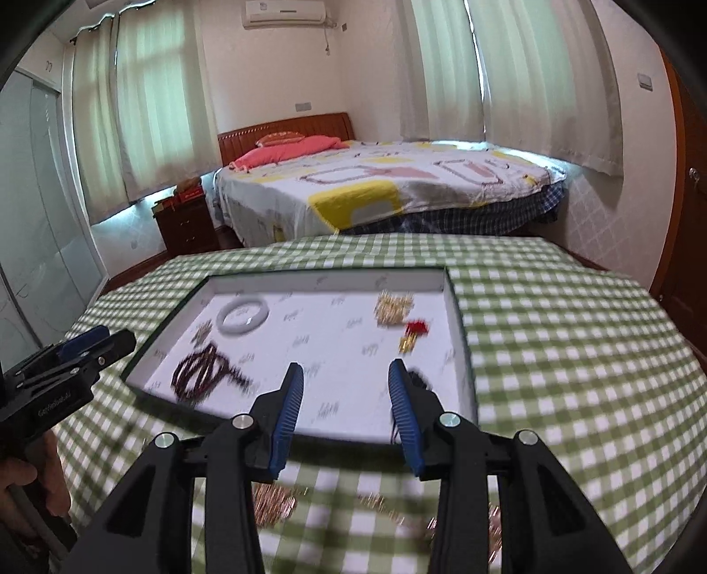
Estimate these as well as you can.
<question>I'm checking: the red-tasselled gold charm seen at (413, 334) further than 30 centimetres from the camera? (Y/N)
Not visible? Then just say "none".</question>
<answer>N</answer>
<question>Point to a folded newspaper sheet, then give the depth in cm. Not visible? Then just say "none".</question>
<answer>none</answer>
<question>Which object, pixel (510, 158) or pixel (346, 251), has more distance to the camera? Answer in a sentence.</question>
<answer>Of pixel (510, 158) and pixel (346, 251), the one farther from the camera is pixel (510, 158).</answer>
<question>Say the depth of pixel (285, 206). Answer in a sentence.</question>
<answer>Pixel (285, 206) sits 61.8 centimetres from the camera.</answer>
